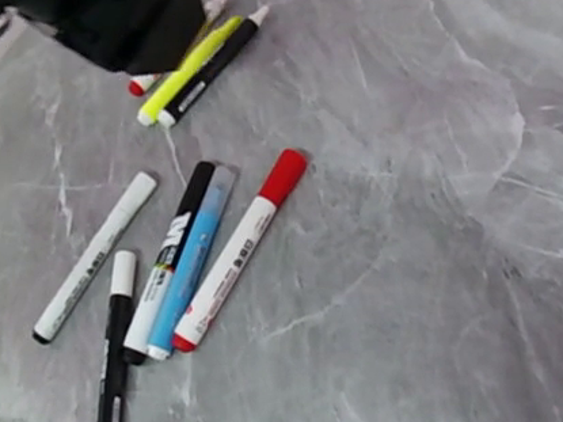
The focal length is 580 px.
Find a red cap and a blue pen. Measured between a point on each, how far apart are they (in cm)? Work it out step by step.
Red cap: pixel (290, 167), depth ~ 36.8 cm
Blue pen: pixel (204, 229), depth ~ 37.2 cm
Offset across the image ~ 6.9 cm
Depth offset = 37.2 - 36.8 = 0.4 cm
Distance = sqrt(offset across the image**2 + depth offset**2) = sqrt(6.9**2 + 0.4**2) = 6.9 cm
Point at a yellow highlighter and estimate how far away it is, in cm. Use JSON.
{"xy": [147, 116], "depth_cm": 43.7}
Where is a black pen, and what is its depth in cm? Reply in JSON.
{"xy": [196, 86], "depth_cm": 43.6}
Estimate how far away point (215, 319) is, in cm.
35.5
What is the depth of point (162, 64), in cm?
29.8
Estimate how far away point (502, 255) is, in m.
0.308
